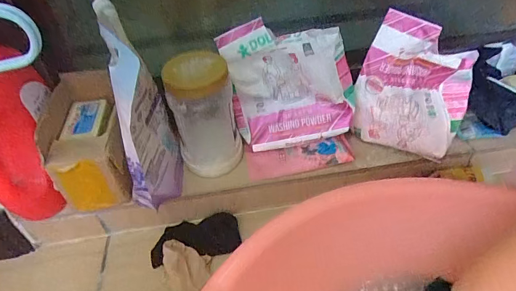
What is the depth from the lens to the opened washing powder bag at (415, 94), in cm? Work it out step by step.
Edges: (436, 24), (392, 147)
Physical span across the view ~ 20.6 cm
Span in pixels = sqrt((436 - 392)**2 + (147 - 24)**2) = 131 px
Focal length ~ 380 px
Distance = focal length * physical span / span in pixels = 380 * 20.6 / 131 = 59.8 cm
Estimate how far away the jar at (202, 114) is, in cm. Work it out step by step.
Edges: (189, 51), (220, 176)
Physical span across the view ~ 20.0 cm
Span in pixels = sqrt((220 - 189)**2 + (176 - 51)**2) = 129 px
Distance = focal length * physical span / span in pixels = 380 * 20.0 / 129 = 58.9 cm
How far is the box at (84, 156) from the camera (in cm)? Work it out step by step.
Edges: (65, 72), (95, 210)
Physical span across the view ~ 21.8 cm
Span in pixels = sqrt((95 - 65)**2 + (210 - 72)**2) = 141 px
Distance = focal length * physical span / span in pixels = 380 * 21.8 / 141 = 58.8 cm
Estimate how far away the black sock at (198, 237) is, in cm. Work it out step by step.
Edges: (150, 251), (240, 233)
Physical span across the view ~ 14.3 cm
Span in pixels = sqrt((240 - 150)**2 + (251 - 233)**2) = 92 px
Distance = focal length * physical span / span in pixels = 380 * 14.3 / 92 = 59.1 cm
